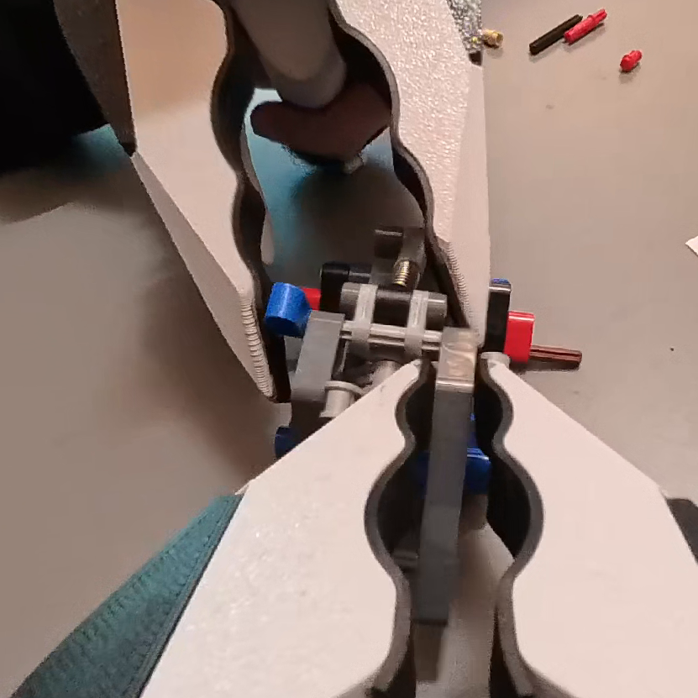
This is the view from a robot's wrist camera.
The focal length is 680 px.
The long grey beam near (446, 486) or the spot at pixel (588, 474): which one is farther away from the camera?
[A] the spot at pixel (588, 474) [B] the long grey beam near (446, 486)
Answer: [B] the long grey beam near (446, 486)
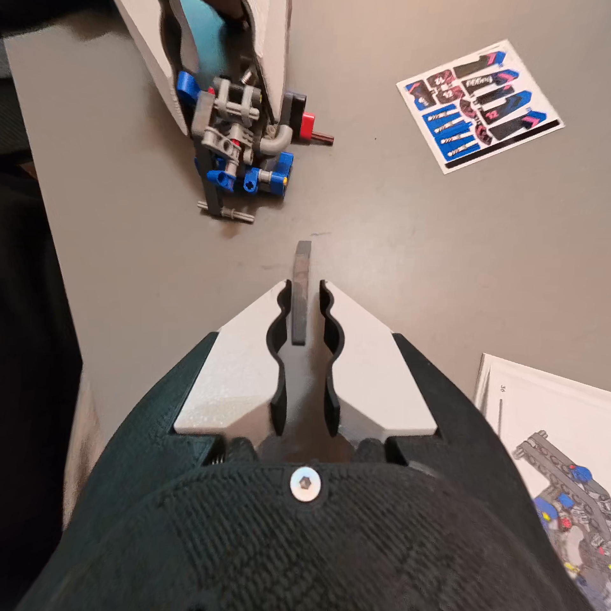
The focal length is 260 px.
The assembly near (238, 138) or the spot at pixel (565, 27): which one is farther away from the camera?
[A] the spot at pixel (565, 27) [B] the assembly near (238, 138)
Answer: [A] the spot at pixel (565, 27)
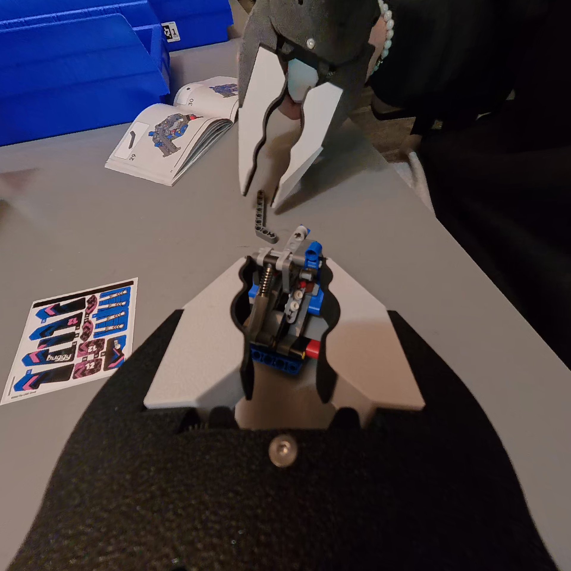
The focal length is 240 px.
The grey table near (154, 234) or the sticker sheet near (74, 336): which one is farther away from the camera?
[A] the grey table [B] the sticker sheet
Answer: [A] the grey table
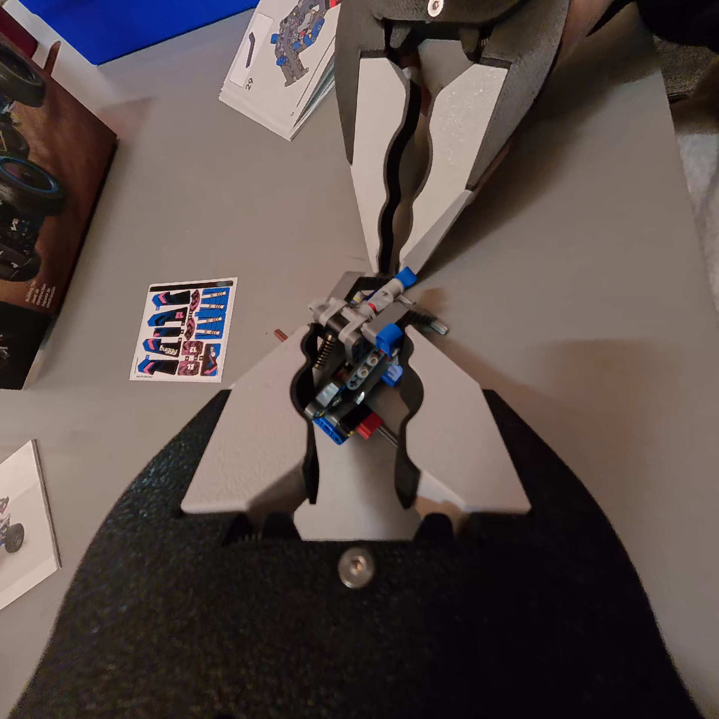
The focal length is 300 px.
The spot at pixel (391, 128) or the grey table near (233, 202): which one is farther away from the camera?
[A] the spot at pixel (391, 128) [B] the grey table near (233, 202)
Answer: [B] the grey table near (233, 202)
